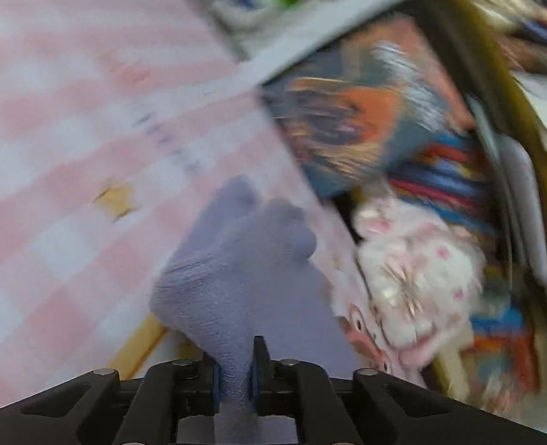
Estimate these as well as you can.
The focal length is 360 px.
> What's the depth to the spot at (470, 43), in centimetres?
45.5cm
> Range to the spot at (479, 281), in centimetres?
44.8cm
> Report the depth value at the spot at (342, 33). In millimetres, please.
419mm
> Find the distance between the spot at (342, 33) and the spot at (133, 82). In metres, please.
0.291m
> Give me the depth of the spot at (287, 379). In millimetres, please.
99mm
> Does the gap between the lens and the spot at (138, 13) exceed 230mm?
Yes
